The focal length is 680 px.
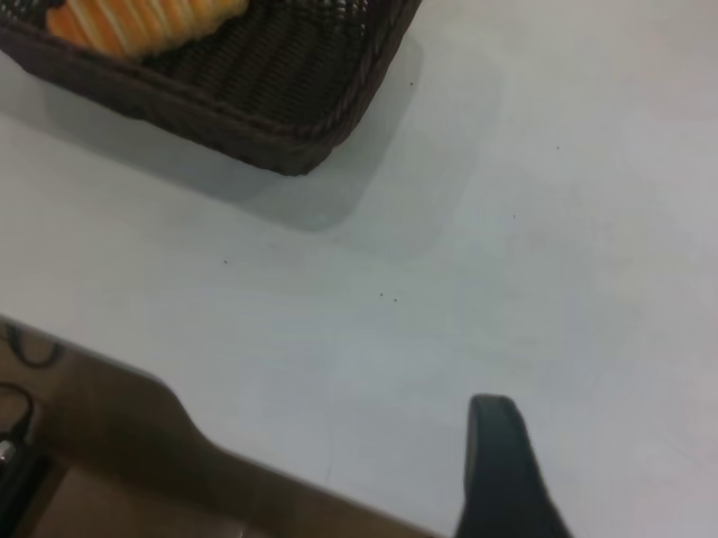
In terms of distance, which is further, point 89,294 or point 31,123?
point 31,123

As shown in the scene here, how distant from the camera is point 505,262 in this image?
468 millimetres

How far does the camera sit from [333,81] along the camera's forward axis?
512mm

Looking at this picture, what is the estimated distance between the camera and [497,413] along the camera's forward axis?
0.12 metres

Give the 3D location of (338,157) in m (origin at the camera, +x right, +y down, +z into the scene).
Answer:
(-0.011, -0.086, 0.497)

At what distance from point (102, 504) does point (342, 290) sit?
3.395 ft

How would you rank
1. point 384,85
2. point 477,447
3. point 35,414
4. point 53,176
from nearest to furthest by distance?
point 477,447 → point 53,176 → point 384,85 → point 35,414

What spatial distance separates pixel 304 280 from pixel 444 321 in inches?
3.80

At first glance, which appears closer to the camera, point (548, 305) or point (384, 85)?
point (548, 305)

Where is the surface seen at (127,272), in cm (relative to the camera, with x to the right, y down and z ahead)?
(-14.8, -0.1, 45.1)

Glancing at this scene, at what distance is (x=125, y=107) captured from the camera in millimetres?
471

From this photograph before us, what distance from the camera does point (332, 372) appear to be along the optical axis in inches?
16.91

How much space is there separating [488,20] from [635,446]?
346 mm

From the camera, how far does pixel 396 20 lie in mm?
428

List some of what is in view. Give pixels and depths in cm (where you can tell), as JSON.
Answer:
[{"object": "orange-golden ridged bread roll", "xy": [140, 20], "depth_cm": 47.4}, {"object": "dark woven wicker basket", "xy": [295, 123]}, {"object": "plain white bench", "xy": [471, 258], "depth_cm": 46.8}]

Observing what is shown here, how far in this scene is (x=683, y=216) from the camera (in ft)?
1.61

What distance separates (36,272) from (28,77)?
0.531 ft

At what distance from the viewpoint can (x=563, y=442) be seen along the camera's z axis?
1.375 ft
